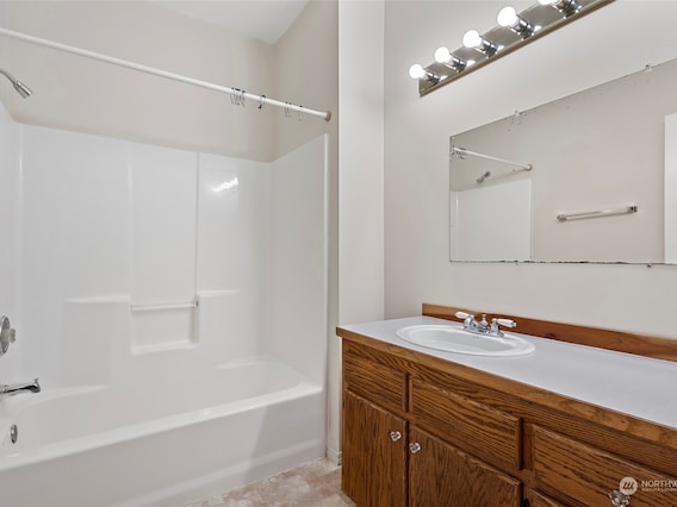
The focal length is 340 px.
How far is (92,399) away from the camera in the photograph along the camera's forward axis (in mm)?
1966

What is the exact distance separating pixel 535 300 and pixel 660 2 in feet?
3.43

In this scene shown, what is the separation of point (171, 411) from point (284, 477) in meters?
0.92

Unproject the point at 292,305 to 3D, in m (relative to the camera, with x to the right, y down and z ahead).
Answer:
(-0.32, 0.36, 2.33)

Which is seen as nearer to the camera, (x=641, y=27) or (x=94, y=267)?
(x=641, y=27)

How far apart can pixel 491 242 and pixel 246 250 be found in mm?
1730

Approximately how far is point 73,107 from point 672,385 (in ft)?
9.90

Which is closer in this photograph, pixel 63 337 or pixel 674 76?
pixel 674 76

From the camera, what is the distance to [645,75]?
113cm

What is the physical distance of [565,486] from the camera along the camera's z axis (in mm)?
798

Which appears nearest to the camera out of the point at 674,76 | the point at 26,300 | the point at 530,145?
the point at 674,76

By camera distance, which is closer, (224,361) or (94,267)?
(94,267)

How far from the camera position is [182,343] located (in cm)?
230

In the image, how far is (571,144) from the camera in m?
1.30

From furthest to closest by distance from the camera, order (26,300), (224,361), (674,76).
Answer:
(224,361)
(26,300)
(674,76)

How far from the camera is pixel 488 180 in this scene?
5.24 ft

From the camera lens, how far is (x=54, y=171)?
1.92 m

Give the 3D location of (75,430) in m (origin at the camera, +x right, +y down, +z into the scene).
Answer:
(-1.50, 1.01, 1.88)

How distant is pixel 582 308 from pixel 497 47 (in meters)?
1.14

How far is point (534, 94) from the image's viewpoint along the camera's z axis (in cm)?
142

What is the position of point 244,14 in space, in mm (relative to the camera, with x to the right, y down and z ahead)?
(-685, -1734, 2443)

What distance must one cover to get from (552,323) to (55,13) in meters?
3.15

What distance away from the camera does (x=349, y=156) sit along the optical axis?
200 centimetres
